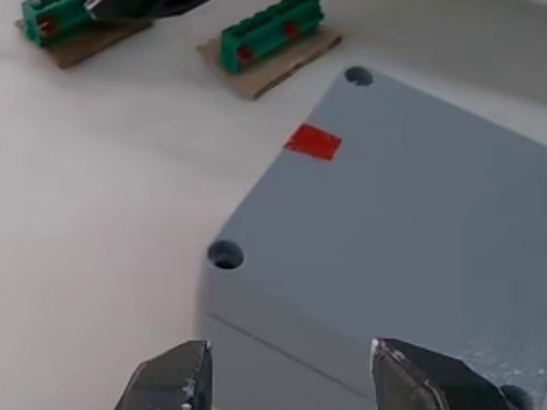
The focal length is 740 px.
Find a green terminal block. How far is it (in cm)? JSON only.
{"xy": [262, 34], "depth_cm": 24.8}
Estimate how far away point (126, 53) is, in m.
0.268
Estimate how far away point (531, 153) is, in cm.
17.7
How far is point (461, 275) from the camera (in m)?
0.155
